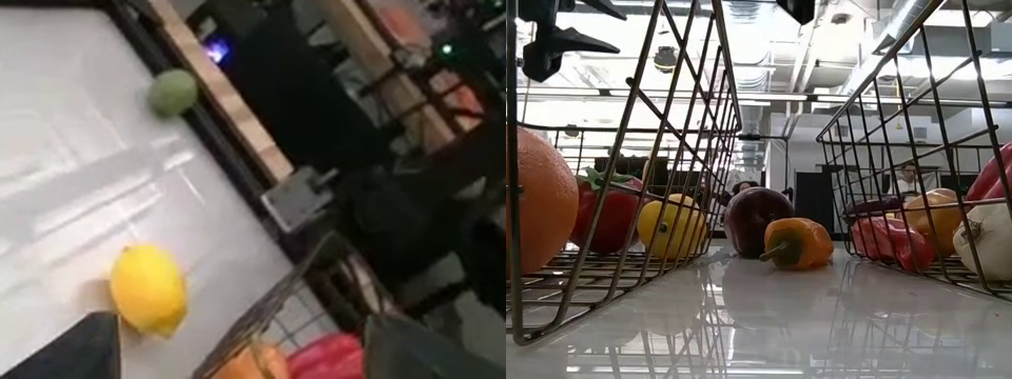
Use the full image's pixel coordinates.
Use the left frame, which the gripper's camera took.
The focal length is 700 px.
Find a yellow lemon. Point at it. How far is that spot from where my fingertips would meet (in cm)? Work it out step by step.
Where the fingertips would meet: pixel (243, 349), depth ≈ 11.0 cm
Yellow lemon: pixel (149, 289), depth ≈ 49.5 cm
Ahead = object depth - fingertip depth = 49.5 - 11.0 = 38.5 cm
Right of the fingertips ≈ -3.1 cm
Down from the fingertips ≈ 2.5 cm
Total distance = sqrt(ahead^2 + right^2 + down^2) = sqrt(38.5^2 + (-3.1)^2 + 2.5^2) = 38.7 cm
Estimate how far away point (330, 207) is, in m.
0.82
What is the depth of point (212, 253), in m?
0.67
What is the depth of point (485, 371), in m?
0.08
